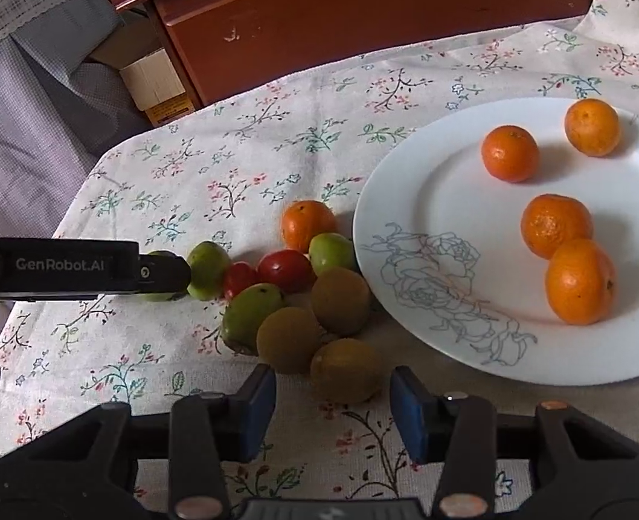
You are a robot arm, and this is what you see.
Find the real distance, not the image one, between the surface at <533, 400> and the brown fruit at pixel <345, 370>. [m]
The direct distance between the surface at <533, 400> and the brown fruit at pixel <345, 370> works out to 0.074 meters.
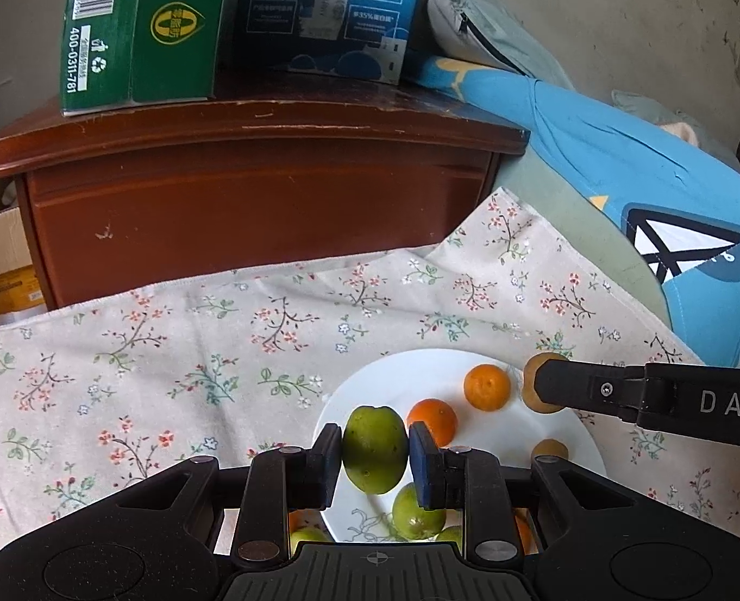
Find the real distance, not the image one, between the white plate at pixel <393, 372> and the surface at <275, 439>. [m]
The direct distance between the white plate at pixel <393, 372> and the surface at <275, 439> works out to 0.099 meters.
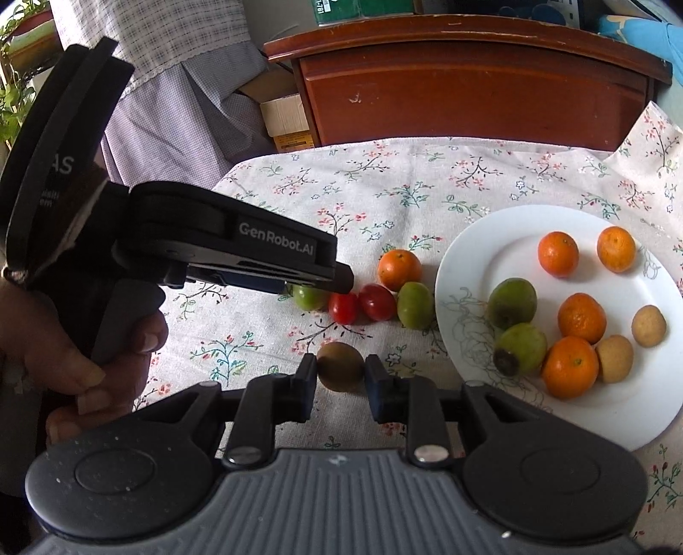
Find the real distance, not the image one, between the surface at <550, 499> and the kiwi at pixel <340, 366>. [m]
The direct distance between the surface at <550, 499> and the kiwi at pixel <340, 366> works out to 0.102 meters.
